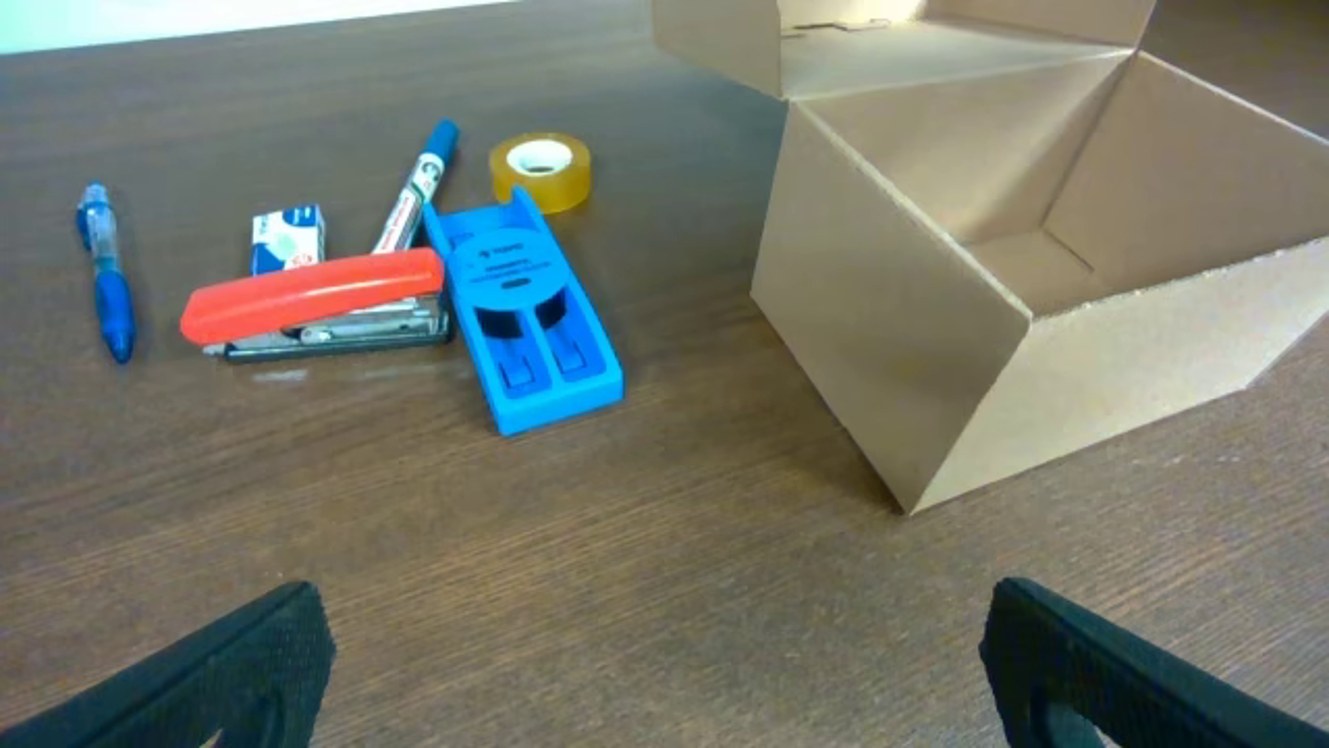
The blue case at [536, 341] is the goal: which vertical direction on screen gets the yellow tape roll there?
down
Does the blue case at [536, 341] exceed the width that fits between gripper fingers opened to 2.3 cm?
yes
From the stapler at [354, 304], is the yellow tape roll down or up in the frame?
up
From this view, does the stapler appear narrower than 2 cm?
no
